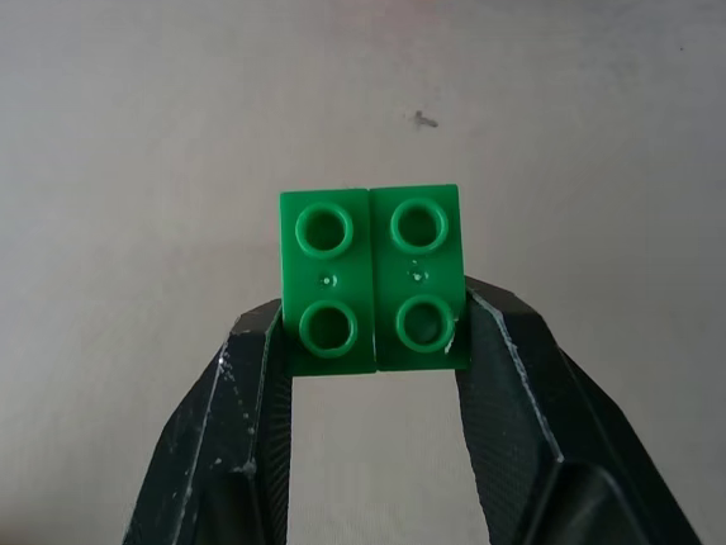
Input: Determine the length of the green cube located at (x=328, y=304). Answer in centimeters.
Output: 3.2 centimeters
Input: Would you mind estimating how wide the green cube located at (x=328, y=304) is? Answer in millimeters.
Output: 16 millimeters
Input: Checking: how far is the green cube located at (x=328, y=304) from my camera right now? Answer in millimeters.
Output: 86 millimeters
